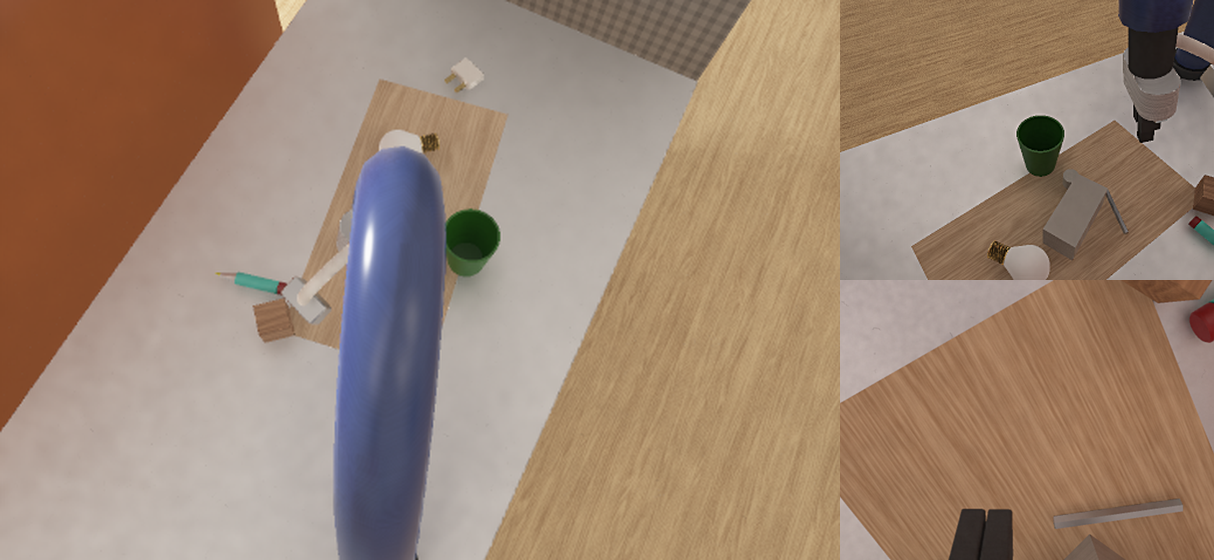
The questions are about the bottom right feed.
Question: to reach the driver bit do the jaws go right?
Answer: yes

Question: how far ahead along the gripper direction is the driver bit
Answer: 2.9 inches from the fingertips.

